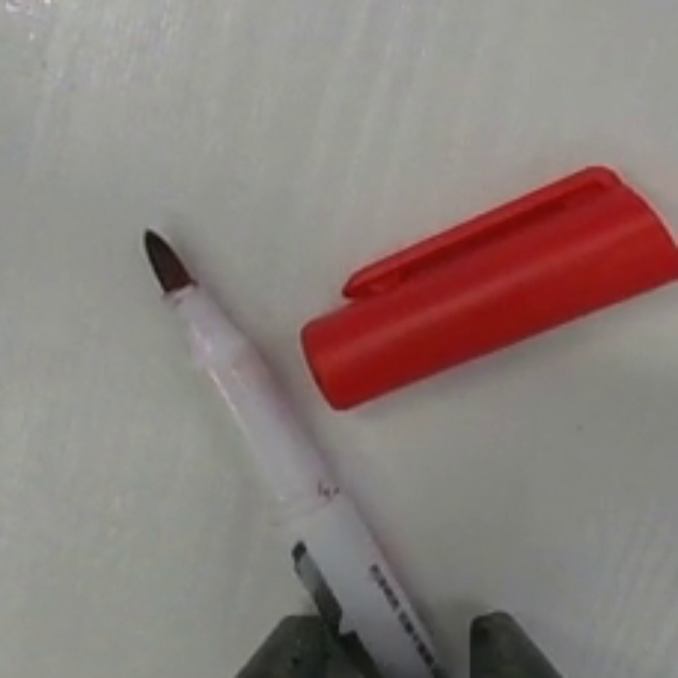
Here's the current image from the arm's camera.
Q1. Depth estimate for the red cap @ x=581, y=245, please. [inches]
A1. 4.9

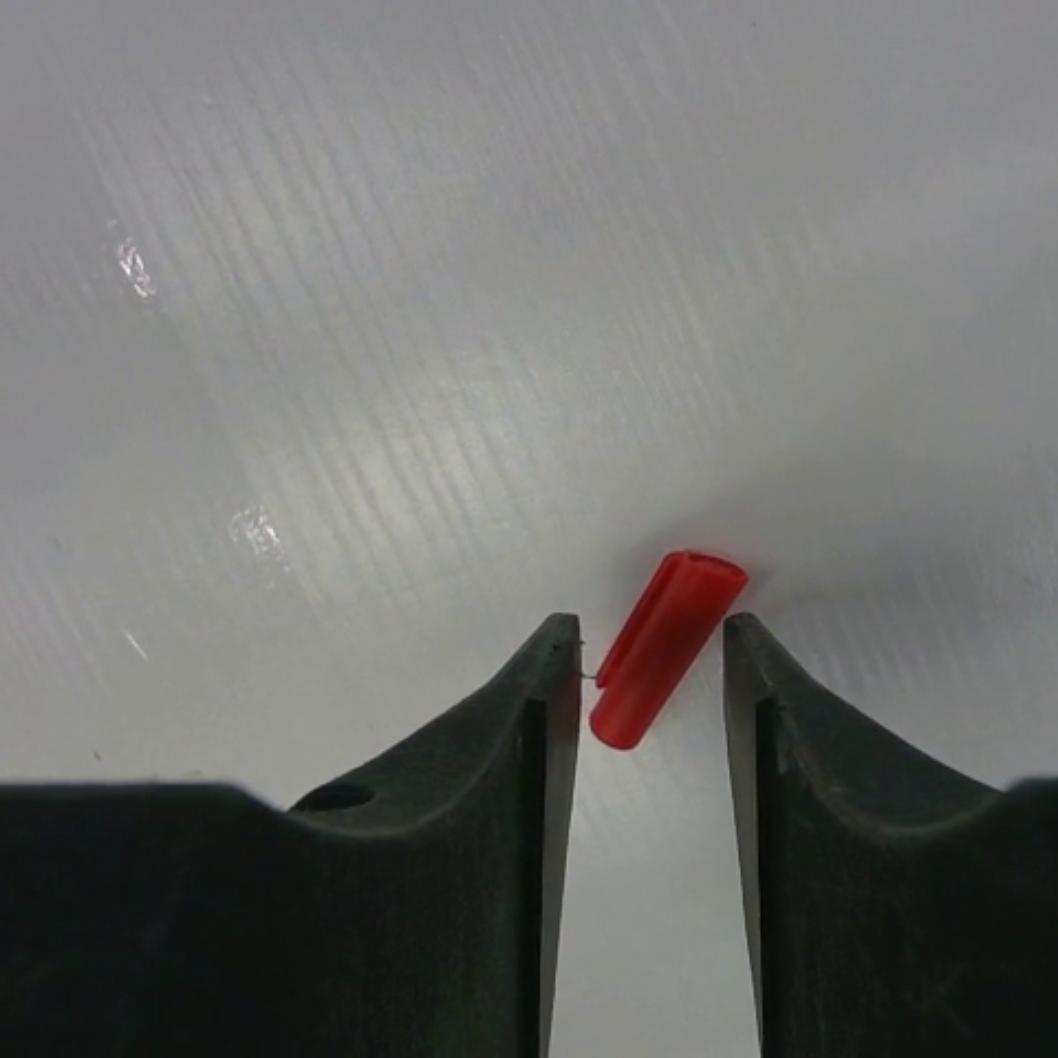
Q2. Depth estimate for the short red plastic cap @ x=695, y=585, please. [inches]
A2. 6.0

